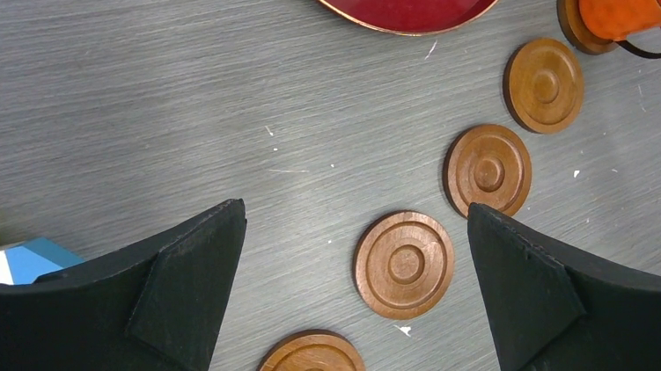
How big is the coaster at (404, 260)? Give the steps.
Physical size ≈ 11.0 cm
Opposite edges: (404, 211), (404, 319)
Size in the image = 319 − 211 = 108 px
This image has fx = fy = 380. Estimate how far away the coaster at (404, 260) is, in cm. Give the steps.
Depth = focal length × physical size / size in the image = 380 × 11.0 / 108 = 38.7 cm
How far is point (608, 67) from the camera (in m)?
0.479
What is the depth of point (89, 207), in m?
0.303
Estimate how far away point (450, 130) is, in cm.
40.7
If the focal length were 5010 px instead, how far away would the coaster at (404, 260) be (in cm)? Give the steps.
Depth = focal length × physical size / size in the image = 5010 × 11.0 / 108 = 510.3 cm
